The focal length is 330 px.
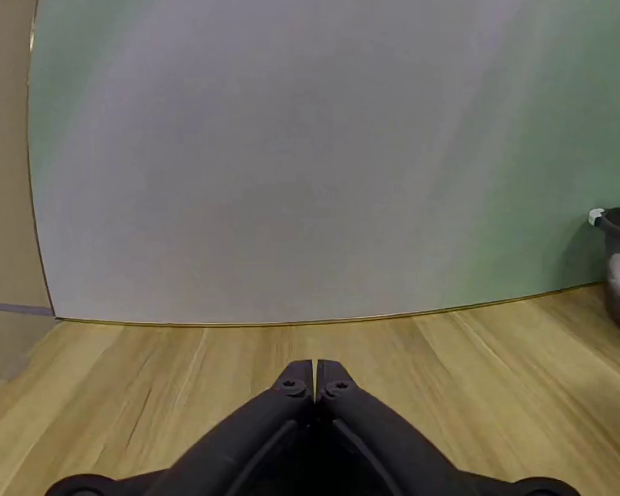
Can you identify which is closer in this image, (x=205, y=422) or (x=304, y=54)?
(x=205, y=422)

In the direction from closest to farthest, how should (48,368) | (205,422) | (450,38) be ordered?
(205,422) < (48,368) < (450,38)

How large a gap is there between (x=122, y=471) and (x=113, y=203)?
34.9 cm

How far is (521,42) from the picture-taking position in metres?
0.387

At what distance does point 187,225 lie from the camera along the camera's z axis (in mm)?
439

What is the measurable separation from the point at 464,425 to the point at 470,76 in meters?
0.444

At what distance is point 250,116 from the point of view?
407 mm

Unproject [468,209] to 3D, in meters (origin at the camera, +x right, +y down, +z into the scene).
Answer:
(0.231, -0.053, 0.451)

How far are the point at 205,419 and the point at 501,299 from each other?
0.467 metres

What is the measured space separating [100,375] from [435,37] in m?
0.638

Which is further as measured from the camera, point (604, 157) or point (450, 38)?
point (604, 157)

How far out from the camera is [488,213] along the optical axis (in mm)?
454

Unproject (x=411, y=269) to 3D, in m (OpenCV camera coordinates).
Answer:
(0.146, 0.032, 0.469)

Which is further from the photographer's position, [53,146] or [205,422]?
[53,146]

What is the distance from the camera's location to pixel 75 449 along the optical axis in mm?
238

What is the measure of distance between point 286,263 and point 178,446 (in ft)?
0.888

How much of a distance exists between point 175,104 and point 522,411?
551 mm

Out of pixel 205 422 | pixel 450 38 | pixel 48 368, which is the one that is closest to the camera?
pixel 205 422

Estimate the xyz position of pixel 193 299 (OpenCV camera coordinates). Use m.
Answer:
(-0.168, 0.077, 0.466)

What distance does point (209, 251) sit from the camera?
450 millimetres

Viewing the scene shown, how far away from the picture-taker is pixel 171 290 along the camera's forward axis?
462 mm

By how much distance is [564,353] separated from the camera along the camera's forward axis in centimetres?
34.4

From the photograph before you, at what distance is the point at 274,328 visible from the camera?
1.563 feet
